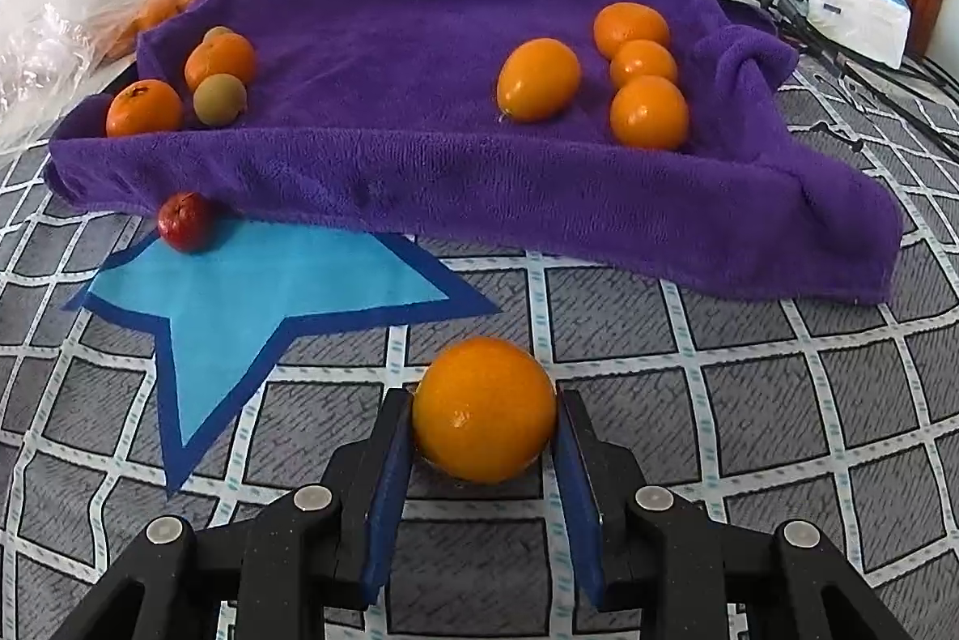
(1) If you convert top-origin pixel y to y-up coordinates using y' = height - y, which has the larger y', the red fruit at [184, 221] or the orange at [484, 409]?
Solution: the red fruit
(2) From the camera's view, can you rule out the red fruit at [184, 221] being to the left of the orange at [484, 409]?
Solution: no
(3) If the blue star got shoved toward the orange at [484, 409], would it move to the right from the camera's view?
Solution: yes
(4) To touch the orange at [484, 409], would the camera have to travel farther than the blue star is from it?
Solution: no
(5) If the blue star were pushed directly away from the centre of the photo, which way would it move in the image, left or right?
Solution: left
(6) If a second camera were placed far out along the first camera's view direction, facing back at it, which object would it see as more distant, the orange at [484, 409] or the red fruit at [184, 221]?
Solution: the orange
